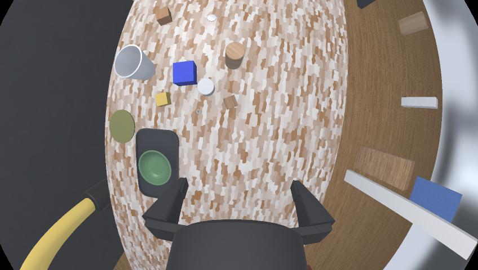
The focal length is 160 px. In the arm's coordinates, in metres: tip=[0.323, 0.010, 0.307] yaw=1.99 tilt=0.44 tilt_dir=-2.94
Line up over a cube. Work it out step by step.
Cube: at (230, 102)
Spot straight below the gripper: (229, 136)
Offset right in the picture ≈ 0.001 m
Offset up in the picture ≈ 0.077 m
Picture right, in the arm's axes = (cos(yaw), sin(yaw)) = (cos(1.99), sin(1.99)) = (-0.407, 0.913)
Picture up, in the arm's axes = (-sin(yaw), cos(yaw)) = (-0.913, -0.407)
Move = offset right × picture right + offset up × picture up = 0.001 × (-0.407, 0.913) + 0.077 × (-0.913, -0.407) = (-0.071, -0.030) m
Goal = tip + move = (0.323, 0.010) + (-0.071, -0.030) = (0.252, -0.020) m
Length of the move = √((-0.071)² + (-0.030)²) = 0.077 m
Already lined up (within 0.02 m)? 0.077 ≥ 0.02, so no
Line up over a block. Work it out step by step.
Block: at (163, 99)
Spot straight below the gripper: (229, 136)
Offset right in the picture ≈ -0.147 m
Offset up in the picture ≈ 0.085 m
Picture right, in the arm's axes = (cos(yaw), sin(yaw)) = (cos(1.99), sin(1.99)) = (-0.407, 0.913)
Picture up, in the arm's axes = (-sin(yaw), cos(yaw)) = (-0.913, -0.407)
Move = offset right × picture right + offset up × picture up = -0.147 × (-0.407, 0.913) + 0.085 × (-0.913, -0.407) = (-0.018, -0.169) m
Goal = tip + move = (0.323, 0.010) + (-0.018, -0.169) = (0.305, -0.159) m
Length of the move = √((-0.018)² + (-0.169)²) = 0.170 m
Already lined up (within 0.02 m)? 0.170 ≥ 0.02, so no
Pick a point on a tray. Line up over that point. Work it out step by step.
Tray: at (163, 145)
Spot straight below the gripper: (229, 136)
Offset right in the picture ≈ -0.160 m
Offset up in the picture ≈ -0.022 m
Picture right, in the arm's axes = (cos(yaw), sin(yaw)) = (cos(1.99), sin(1.99)) = (-0.407, 0.913)
Picture up, in the arm's axes = (-sin(yaw), cos(yaw)) = (-0.913, -0.407)
Move = offset right × picture right + offset up × picture up = -0.160 × (-0.407, 0.913) + (-0.022) × (-0.913, -0.407) = (0.085, -0.137) m
Goal = tip + move = (0.323, 0.010) + (0.085, -0.137) = (0.408, -0.127) m
Length of the move = √(0.085² + (-0.137)²) = 0.161 m
Already lined up (within 0.02 m)? 0.161 ≥ 0.02, so no
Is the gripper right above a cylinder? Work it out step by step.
Cylinder: at (206, 86)
Spot straight below the gripper: (229, 136)
Offset right in the picture ≈ -0.051 m
Offset up in the picture ≈ 0.108 m
Picture right, in the arm's axes = (cos(yaw), sin(yaw)) = (cos(1.99), sin(1.99)) = (-0.407, 0.913)
Picture up, in the arm's axes = (-sin(yaw), cos(yaw)) = (-0.913, -0.407)
Move = offset right × picture right + offset up × picture up = -0.051 × (-0.407, 0.913) + 0.108 × (-0.913, -0.407) = (-0.078, -0.091) m
Goal = tip + move = (0.323, 0.010) + (-0.078, -0.091) = (0.245, -0.081) m
Length of the move = √((-0.078)² + (-0.091)²) = 0.120 m
Lined up (within 0.02 m)? 0.120 ≥ 0.02, so no
